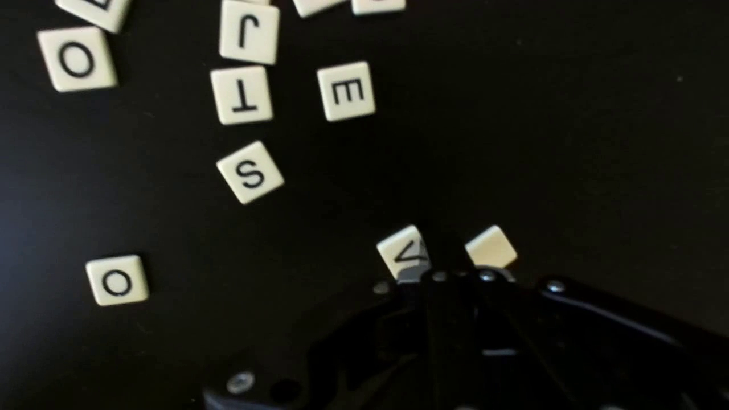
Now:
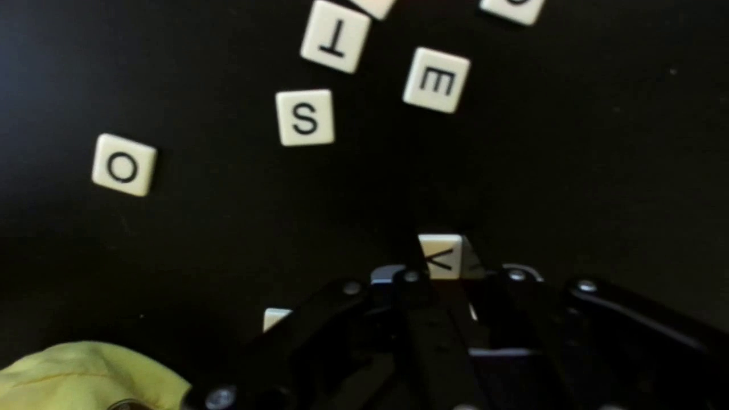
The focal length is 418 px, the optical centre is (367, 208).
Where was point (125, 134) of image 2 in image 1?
[106, 254]
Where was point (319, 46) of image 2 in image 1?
[232, 109]
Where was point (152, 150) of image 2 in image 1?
[135, 258]
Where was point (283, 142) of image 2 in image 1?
[242, 201]
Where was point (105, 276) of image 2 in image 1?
[146, 380]
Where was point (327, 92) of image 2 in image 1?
[258, 143]
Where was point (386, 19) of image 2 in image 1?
[277, 61]
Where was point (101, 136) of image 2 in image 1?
[88, 265]
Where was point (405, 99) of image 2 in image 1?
[329, 119]
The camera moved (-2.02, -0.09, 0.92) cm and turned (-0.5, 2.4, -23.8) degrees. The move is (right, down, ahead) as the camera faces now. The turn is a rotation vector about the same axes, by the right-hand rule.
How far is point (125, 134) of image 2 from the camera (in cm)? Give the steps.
Same point in image 1: (106, 254)
Lens distortion: small
Corrected for the turn = (106, 254) rotated by (0.5, -2.4, 23.8) degrees = (86, 136)
Disparity in x = 86 - 125 = -39 px
Pixels from centre = 86 - 367 = -281 px
Depth = (focal length · move right - pixels from centre · move ahead) / disparity = (418 · (-2.02) - (-281) · 0.92) / (-39) = (-844.36 - (-258.52)) / (-39) = -585.84 / (-39) = 15.0 cm
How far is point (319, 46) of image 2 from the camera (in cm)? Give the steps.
Same point in image 1: (232, 109)
Lens distortion: small
Corrected for the turn = (232, 109) rotated by (0.5, -2.4, 23.8) degrees = (266, 54)
Disparity in x = 266 - 319 = -53 px
Pixels from centre = 266 - 367 = -101 px
Depth = (focal length · move right - pixels from centre · move ahead) / disparity = (418 · (-2.02) - (-101) · 0.92) / (-53) = (-844.36 - (-92.92)) / (-53) = -751.44 / (-53) = 14.2 cm
